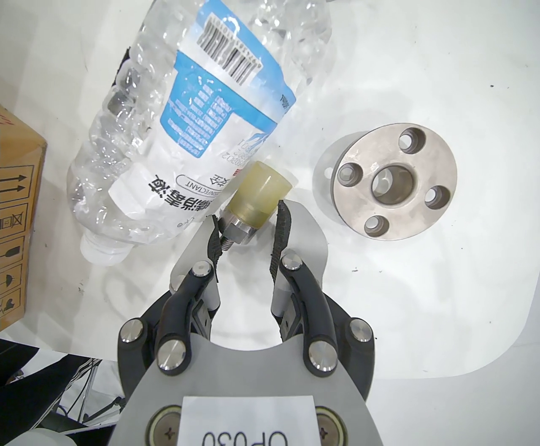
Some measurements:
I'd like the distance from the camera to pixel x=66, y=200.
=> 6.8 in
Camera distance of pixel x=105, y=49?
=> 5.2 in
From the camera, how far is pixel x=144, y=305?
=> 7.3 in
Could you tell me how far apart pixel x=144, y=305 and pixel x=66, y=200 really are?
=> 4.6 in
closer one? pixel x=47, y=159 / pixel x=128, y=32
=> pixel x=128, y=32
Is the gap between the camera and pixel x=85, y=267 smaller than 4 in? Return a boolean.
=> false
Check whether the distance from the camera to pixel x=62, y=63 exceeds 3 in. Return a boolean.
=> true
